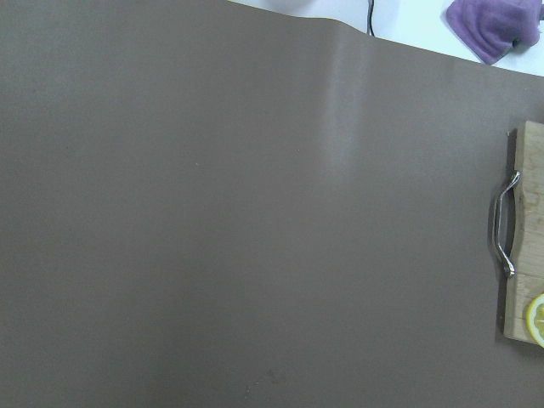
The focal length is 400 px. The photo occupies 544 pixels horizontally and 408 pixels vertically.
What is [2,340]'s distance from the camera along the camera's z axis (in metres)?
0.378

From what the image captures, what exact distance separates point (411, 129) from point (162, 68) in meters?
0.296

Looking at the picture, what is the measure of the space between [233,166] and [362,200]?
145mm

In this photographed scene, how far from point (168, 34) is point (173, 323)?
332 mm

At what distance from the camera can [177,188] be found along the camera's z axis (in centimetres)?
42.4

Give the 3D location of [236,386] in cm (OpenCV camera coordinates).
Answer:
(-3.4, 17.1, 37.6)

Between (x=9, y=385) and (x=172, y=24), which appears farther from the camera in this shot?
(x=172, y=24)

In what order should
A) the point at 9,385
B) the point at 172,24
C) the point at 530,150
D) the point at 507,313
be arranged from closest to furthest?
1. the point at 9,385
2. the point at 507,313
3. the point at 530,150
4. the point at 172,24

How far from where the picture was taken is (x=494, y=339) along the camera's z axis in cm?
39.7

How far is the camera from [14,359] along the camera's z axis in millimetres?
374

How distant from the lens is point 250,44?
1.552 feet

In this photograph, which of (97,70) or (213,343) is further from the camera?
(97,70)

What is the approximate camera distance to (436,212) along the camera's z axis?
16.86 inches

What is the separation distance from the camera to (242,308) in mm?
395

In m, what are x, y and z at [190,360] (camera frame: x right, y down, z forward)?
(-0.078, 0.149, 0.380)

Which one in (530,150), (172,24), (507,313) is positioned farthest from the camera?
(172,24)

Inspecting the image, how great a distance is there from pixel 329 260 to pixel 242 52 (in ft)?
0.867

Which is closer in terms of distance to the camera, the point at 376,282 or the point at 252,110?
the point at 376,282

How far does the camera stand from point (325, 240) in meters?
0.416

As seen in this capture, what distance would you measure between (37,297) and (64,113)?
200mm

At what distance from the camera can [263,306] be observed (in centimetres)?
39.6

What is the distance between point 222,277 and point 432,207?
9.33 inches

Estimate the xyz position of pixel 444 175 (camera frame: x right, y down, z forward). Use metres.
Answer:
(0.191, -0.034, 0.439)
